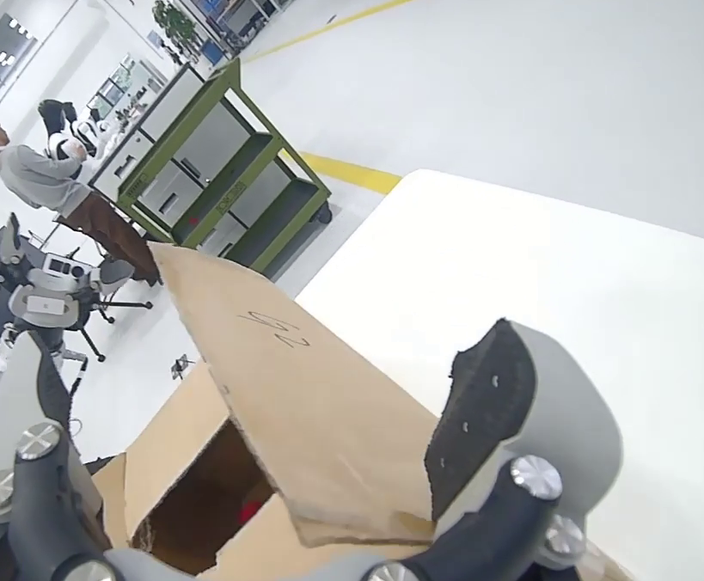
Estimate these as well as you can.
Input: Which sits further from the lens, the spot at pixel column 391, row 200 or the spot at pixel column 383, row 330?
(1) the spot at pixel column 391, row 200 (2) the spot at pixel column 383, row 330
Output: 1
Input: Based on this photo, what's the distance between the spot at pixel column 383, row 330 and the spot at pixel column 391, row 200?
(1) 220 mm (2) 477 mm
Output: 1
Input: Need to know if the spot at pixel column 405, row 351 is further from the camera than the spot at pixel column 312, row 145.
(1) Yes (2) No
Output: 2
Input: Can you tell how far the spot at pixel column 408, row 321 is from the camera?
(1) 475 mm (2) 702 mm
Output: 1
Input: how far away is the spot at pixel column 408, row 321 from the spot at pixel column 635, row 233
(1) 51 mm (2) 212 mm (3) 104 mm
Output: 2
